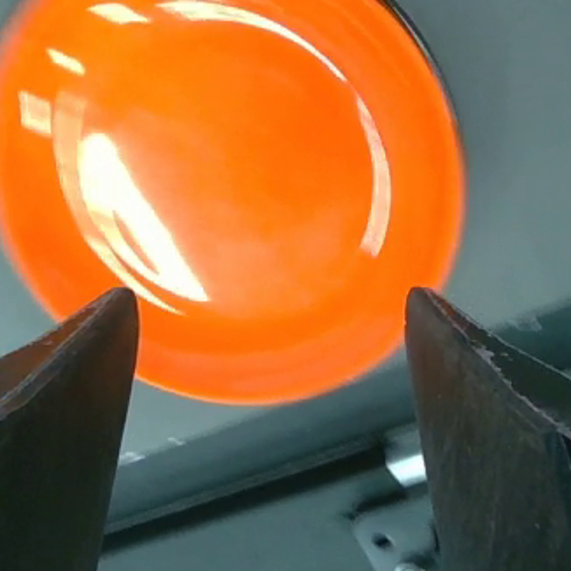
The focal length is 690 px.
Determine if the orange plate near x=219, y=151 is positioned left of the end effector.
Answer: Yes
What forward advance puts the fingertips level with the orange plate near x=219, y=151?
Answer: About 80 millimeters
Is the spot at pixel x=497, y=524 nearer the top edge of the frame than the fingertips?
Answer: No
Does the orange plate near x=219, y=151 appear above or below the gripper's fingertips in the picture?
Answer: Above
